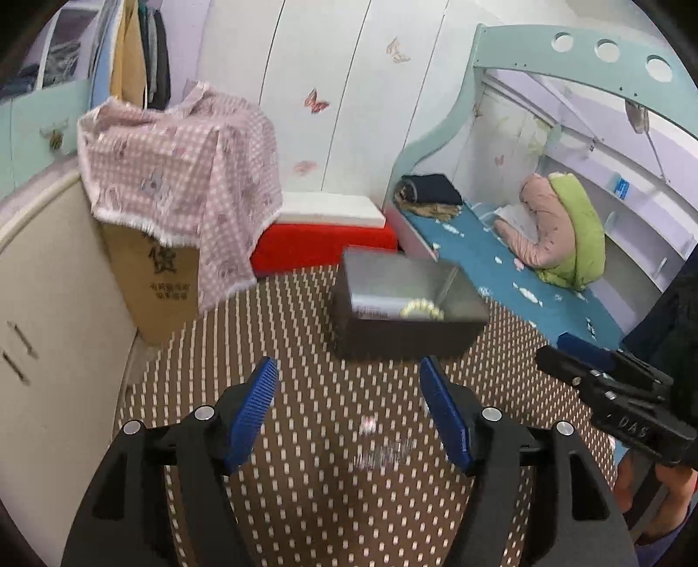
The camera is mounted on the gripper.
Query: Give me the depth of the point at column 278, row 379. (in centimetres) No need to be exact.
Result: Around 22 cm.
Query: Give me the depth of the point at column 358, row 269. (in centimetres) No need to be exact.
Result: Around 29 cm.
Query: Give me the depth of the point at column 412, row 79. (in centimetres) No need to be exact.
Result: Around 105 cm.
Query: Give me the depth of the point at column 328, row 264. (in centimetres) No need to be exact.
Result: Around 132 cm.
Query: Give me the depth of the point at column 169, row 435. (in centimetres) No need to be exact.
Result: Around 6 cm.
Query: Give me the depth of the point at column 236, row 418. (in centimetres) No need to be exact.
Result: Around 7 cm.
